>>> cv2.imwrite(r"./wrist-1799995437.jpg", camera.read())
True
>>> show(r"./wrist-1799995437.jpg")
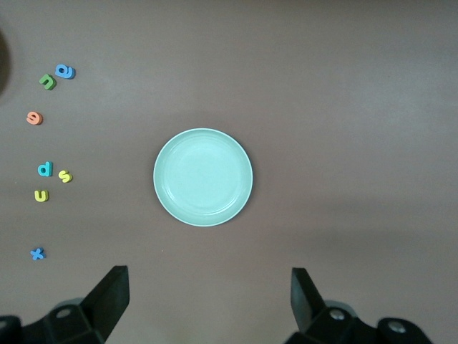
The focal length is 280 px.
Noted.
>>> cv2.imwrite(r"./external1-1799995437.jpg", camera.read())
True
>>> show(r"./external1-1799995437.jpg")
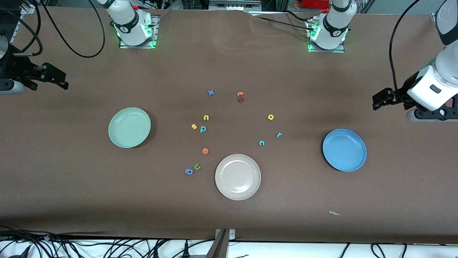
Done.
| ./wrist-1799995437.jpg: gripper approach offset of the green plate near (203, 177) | 0.413 metres |
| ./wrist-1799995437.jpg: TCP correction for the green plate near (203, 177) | left 0.043 metres and up 0.003 metres |
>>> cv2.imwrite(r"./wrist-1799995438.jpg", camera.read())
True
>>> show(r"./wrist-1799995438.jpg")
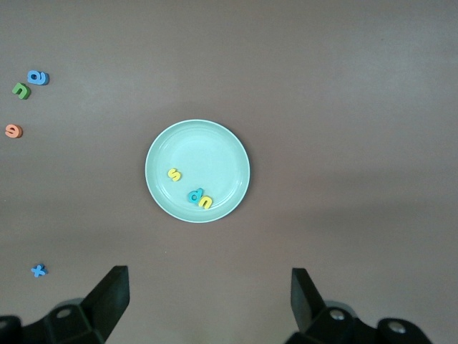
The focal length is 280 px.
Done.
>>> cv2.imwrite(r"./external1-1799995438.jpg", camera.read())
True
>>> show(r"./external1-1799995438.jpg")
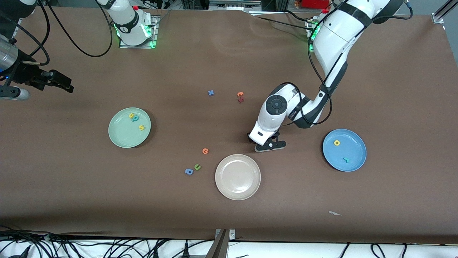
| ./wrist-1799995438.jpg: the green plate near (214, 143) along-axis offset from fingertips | 0.380 metres |
